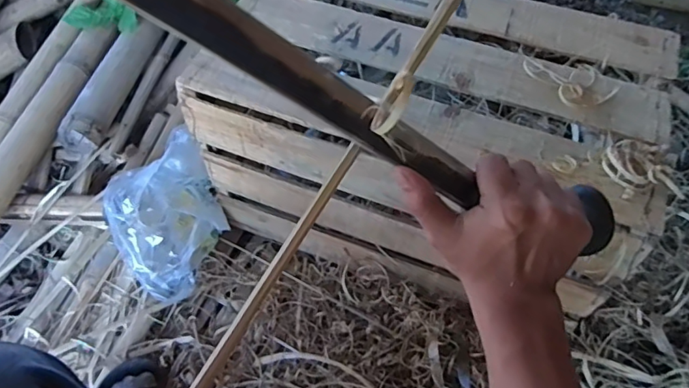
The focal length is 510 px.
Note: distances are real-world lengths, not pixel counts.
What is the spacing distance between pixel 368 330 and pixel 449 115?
0.350 metres

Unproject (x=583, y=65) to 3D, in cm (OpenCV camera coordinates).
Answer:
(30.9, -16.7, 66.6)

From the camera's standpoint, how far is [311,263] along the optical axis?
0.865m

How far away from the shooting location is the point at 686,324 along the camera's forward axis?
2.366 ft

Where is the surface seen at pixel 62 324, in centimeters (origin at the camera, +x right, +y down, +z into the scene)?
(-46.4, 21.3, 83.6)

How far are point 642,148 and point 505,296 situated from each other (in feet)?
1.143

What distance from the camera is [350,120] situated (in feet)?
1.087

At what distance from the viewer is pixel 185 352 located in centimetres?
80.6

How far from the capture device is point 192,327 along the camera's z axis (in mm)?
838

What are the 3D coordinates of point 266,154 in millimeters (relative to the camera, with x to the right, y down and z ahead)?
(-106, -54, 687)

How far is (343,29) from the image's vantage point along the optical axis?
2.309 feet

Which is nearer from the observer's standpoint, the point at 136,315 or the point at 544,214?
the point at 544,214

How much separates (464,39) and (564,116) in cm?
17.3

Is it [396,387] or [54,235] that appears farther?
[54,235]

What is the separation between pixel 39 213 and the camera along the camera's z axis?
2.901ft

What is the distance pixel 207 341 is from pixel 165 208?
23.1cm

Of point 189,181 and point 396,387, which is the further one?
point 189,181

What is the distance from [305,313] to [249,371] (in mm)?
121

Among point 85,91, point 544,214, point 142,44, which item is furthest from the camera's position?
point 142,44

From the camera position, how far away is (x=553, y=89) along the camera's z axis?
640 millimetres

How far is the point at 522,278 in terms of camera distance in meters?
0.348

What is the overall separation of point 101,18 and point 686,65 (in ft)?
4.256

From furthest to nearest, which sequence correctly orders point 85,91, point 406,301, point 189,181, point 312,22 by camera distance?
point 85,91
point 189,181
point 406,301
point 312,22
